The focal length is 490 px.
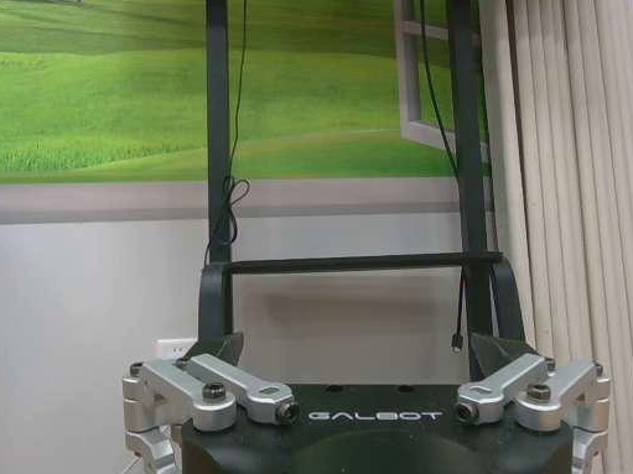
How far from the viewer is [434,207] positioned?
113.0 centimetres

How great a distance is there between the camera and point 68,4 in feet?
3.527

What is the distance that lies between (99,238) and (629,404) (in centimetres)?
116.8

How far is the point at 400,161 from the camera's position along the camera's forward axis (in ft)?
3.703

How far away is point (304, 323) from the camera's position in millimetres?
1080

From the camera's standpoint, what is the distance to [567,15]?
1047mm

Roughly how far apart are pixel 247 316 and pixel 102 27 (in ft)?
2.340

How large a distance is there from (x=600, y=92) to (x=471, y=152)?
337 mm

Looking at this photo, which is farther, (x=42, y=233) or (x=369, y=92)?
(x=369, y=92)

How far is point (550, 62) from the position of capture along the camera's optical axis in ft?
3.388

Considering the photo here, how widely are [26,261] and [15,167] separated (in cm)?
20.1

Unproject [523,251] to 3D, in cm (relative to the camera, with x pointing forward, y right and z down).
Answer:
(99.8, 43.3, 3.1)

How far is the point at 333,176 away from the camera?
110.9 centimetres

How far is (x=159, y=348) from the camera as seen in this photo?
1.039 meters

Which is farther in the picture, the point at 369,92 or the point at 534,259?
the point at 369,92

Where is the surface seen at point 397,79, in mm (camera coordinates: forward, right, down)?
(1142, 192, -375)

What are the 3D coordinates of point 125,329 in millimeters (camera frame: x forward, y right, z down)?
(1039, -402, 196)

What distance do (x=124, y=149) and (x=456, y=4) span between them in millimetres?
783

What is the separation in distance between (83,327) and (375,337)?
24.61 inches

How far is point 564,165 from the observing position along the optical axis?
40.01 inches
